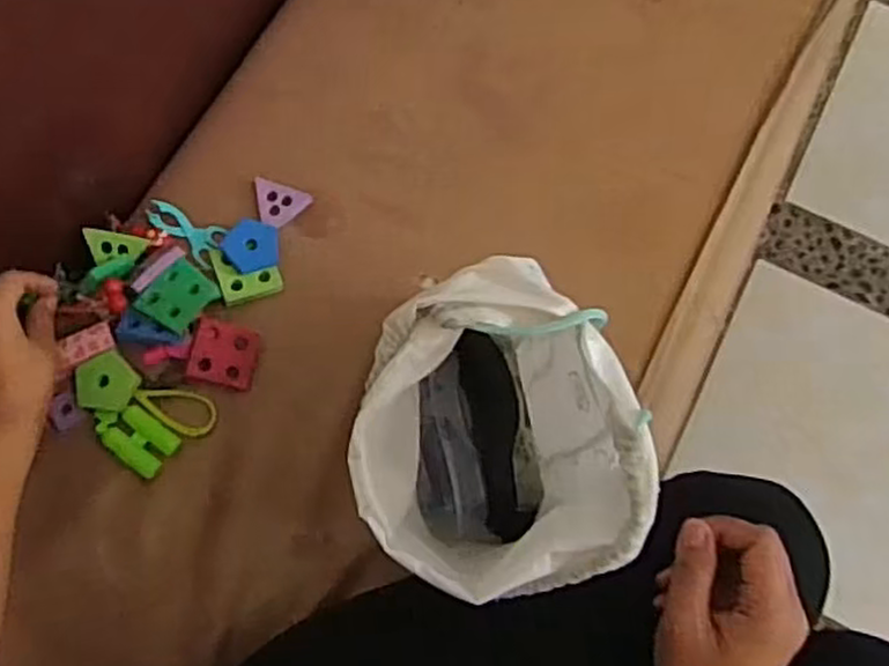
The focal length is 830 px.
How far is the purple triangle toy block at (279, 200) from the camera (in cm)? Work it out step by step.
Endpoints: (254, 184), (312, 204)
Actual size ~ 5.5 cm
Size in pixels = sqrt((312 - 254)**2 + (204 - 184)**2) = 61 px
Depth = focal length * actual size / size in pixels = 830 * 5.5 / 61 = 74.8 cm
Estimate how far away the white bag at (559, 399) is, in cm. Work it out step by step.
Endpoints: (501, 255), (499, 599)
Actual size ~ 21.7 cm
Size in pixels = sqrt((501 - 499)**2 + (599 - 255)**2) = 344 px
Depth = focal length * actual size / size in pixels = 830 * 21.7 / 344 = 52.4 cm
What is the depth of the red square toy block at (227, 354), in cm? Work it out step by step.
Endpoints: (188, 346), (259, 360)
Actual size ~ 5.9 cm
Size in pixels = sqrt((259 - 188)**2 + (360 - 346)**2) = 72 px
Depth = focal length * actual size / size in pixels = 830 * 5.9 / 72 = 68.0 cm
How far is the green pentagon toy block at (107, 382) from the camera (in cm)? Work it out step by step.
Endpoints: (73, 380), (141, 380)
Actual size ~ 5.5 cm
Size in pixels = 141 - 73 = 68 px
Depth = focal length * actual size / size in pixels = 830 * 5.5 / 68 = 67.1 cm
